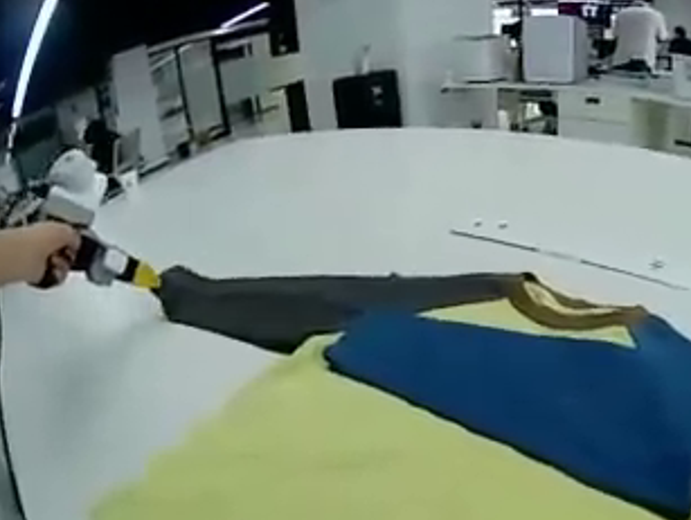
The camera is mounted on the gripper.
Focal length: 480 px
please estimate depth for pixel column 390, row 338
39 centimetres.
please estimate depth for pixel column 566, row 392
28 centimetres.
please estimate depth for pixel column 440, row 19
281 centimetres.
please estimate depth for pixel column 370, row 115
280 centimetres.
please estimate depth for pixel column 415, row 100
282 centimetres.
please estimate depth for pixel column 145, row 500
30 centimetres.
